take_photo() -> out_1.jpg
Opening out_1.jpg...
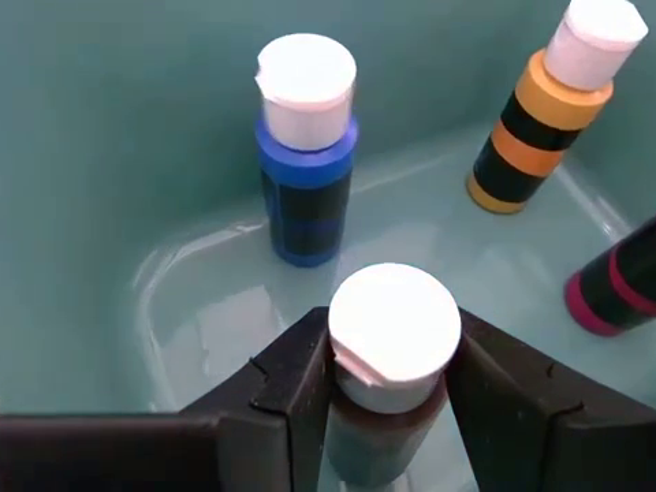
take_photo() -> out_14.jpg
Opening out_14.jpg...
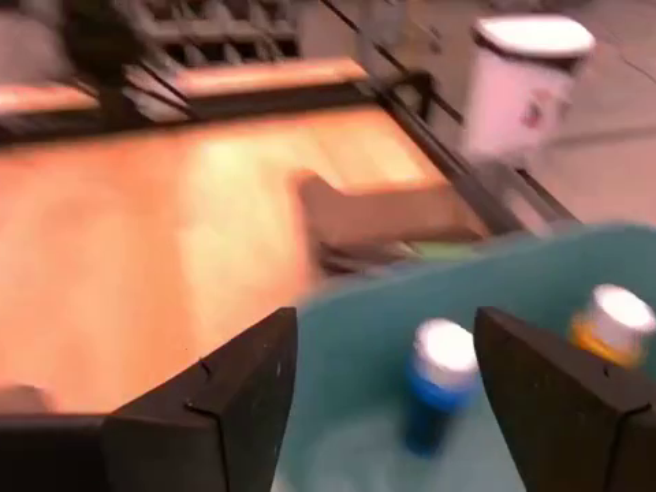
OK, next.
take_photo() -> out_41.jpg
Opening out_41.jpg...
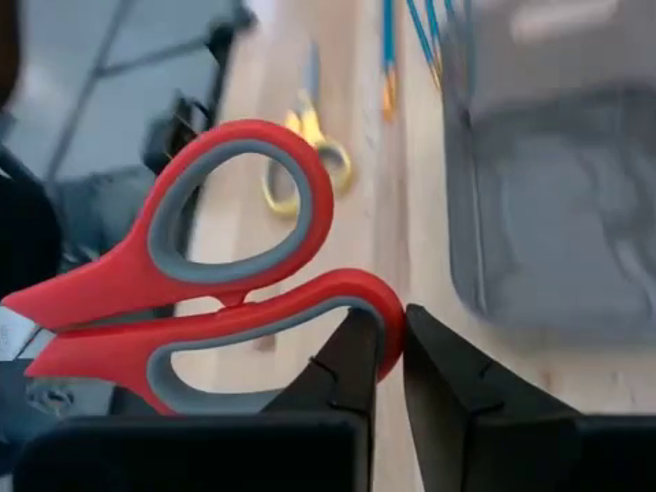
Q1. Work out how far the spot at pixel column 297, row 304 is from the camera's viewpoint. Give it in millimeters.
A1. 105

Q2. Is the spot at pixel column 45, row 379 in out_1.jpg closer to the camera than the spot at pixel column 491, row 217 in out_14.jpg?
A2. yes

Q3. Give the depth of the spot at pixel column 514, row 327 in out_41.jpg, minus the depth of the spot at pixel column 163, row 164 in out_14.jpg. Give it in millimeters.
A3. -281

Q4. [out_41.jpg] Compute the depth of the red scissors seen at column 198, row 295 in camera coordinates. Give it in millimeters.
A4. 112

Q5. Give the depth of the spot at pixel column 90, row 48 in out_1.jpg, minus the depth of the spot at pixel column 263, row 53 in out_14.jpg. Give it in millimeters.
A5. -1998

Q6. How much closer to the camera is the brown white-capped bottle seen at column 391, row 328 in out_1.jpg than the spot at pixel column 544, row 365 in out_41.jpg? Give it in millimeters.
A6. 146

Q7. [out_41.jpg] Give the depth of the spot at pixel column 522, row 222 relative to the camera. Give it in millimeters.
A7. 271

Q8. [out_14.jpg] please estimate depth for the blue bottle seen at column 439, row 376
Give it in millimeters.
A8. 222

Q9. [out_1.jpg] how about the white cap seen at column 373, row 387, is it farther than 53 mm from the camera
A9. yes

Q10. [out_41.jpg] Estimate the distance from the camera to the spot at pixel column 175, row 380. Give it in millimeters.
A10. 122

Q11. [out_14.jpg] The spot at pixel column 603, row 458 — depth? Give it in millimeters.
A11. 60

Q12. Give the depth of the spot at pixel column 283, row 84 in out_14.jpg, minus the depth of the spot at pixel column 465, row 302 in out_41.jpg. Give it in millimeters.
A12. 407

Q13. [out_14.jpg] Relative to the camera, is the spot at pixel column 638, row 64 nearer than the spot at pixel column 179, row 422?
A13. no

